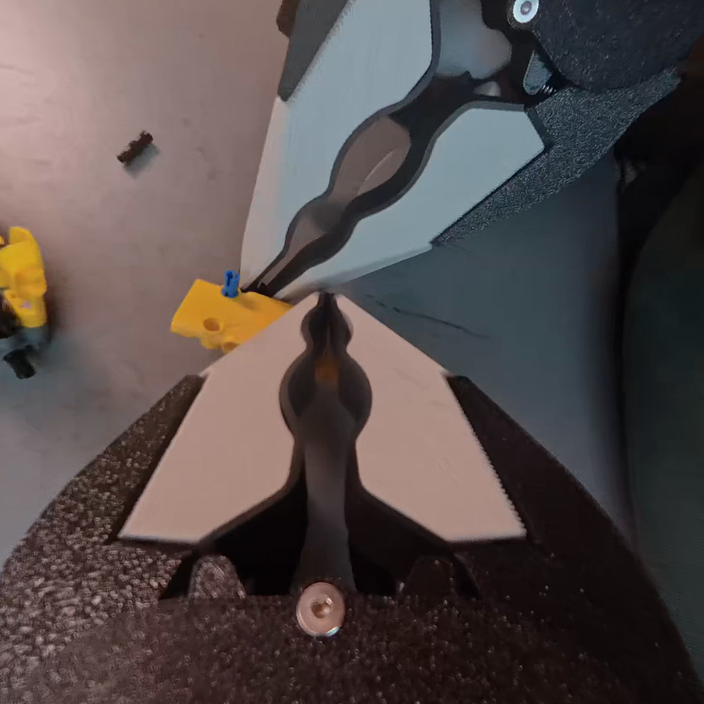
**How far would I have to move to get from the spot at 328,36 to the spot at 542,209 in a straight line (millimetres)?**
140 mm

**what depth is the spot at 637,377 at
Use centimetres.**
17.3 cm

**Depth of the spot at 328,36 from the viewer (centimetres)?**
10.1 cm

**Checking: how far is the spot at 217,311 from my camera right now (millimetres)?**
134 mm

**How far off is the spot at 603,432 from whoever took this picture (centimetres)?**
17.8 cm

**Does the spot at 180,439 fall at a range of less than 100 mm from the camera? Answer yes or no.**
yes

